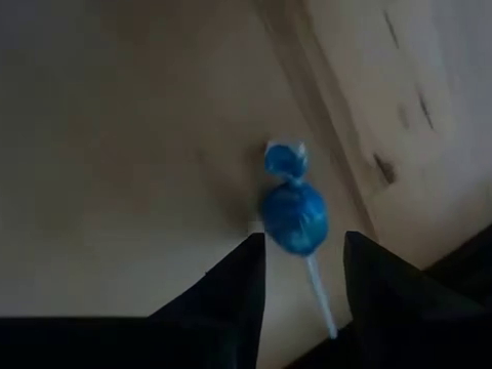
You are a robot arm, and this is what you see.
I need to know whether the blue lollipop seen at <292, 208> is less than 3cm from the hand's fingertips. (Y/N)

Y

